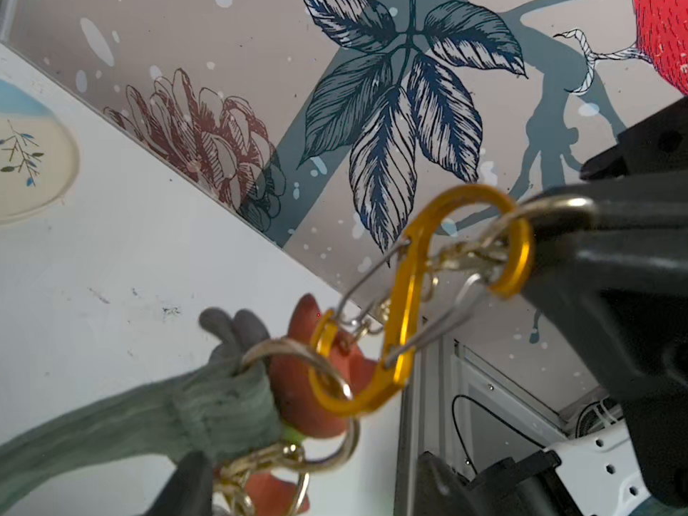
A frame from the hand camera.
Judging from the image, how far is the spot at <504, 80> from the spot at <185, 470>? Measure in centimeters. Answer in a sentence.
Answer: In the real scene, the spot at <504, 80> and the spot at <185, 470> are separated by 57.1 cm, point to point.
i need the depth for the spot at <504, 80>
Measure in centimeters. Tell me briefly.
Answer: The depth of the spot at <504, 80> is 56.2 cm.
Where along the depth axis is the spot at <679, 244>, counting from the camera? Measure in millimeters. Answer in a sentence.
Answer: From the viewpoint of this photo, the spot at <679, 244> is 88 mm away.
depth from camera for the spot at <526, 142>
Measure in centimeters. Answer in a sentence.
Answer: The z-distance from the camera to the spot at <526, 142> is 59.7 cm.
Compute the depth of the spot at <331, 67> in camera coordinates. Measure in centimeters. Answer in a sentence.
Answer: The spot at <331, 67> appears at a camera distance of 58.7 cm.
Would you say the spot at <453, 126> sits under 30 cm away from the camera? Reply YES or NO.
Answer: NO
